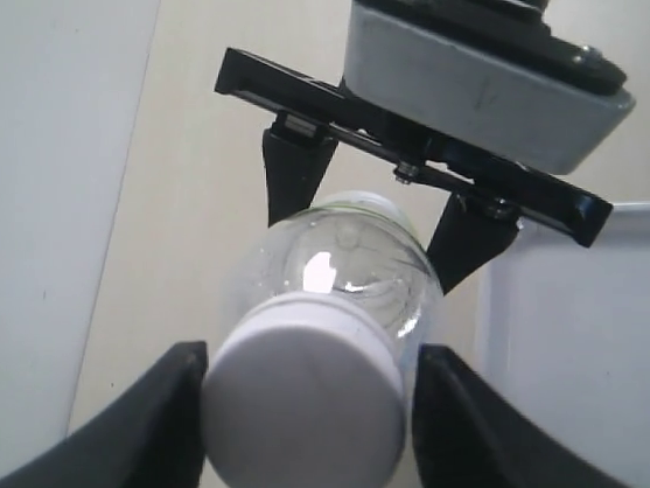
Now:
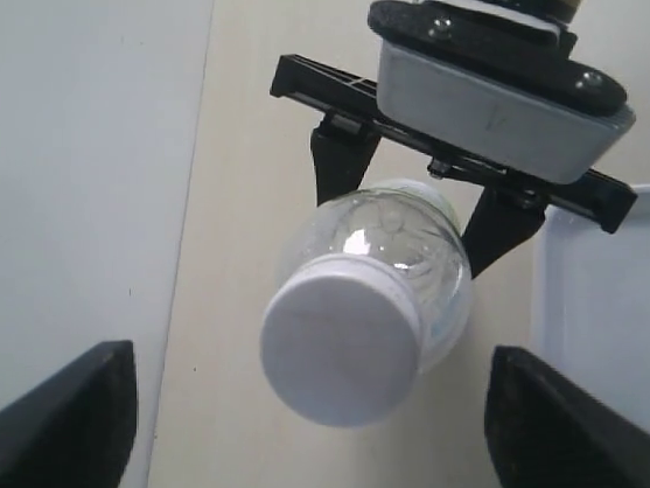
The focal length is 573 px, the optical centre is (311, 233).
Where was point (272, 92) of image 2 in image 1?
[217, 89]
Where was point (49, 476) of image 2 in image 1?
on the gripper
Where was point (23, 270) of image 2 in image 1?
out of view
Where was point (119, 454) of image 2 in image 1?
on the gripper
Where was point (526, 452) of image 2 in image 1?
on the gripper
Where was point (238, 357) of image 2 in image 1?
hidden
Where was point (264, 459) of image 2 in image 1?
out of view
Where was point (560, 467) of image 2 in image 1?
on the gripper
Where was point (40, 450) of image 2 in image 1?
on the gripper
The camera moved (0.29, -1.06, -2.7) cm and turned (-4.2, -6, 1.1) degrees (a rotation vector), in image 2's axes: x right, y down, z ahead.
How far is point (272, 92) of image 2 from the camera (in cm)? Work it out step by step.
Match in image 1: (217, 89)
Lens distortion: small
Without the rotation = (217, 89) rotated by (4.2, 6, -1.1) degrees = (273, 47)
Disparity in y = 47 - 92 = -45 px
Pixels from centre = 47 - 233 = -186 px
Depth = (focal length · move down - pixels from centre · move ahead) / disparity = (573 · (-1.06) - (-186) · (-2.7)) / (-45) = (-607.38 - 502.2) / (-45) = -1109.58 / (-45) = 24.7 cm
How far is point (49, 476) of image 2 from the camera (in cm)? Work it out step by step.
Match in image 1: it moves with the camera, so can't triangulate
Depth ≈ 8.4 cm
